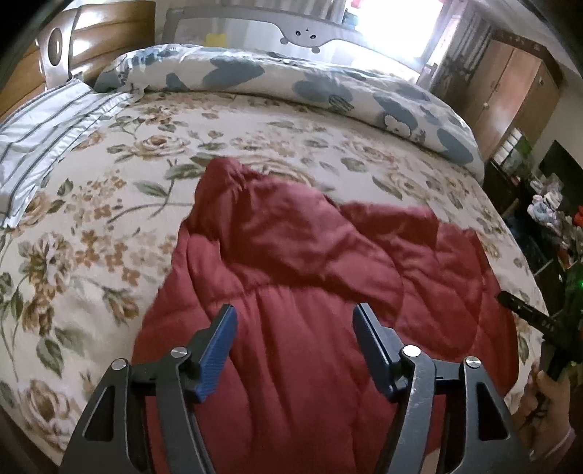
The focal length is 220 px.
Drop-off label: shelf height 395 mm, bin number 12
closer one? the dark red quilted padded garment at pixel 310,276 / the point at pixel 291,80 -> dark red quilted padded garment
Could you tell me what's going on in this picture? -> A dark red quilted padded garment is spread out on a bed with a floral cover, with black gripper fingers reaching in from the bottom and another gripper visible at the right.
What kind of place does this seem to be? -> It looks like a bedroom.
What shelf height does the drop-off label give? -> 395 mm
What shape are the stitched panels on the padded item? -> Roughly diamond-shaped
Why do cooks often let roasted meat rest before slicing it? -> Resting helps the meat hold on to more of its juices when it's cut.
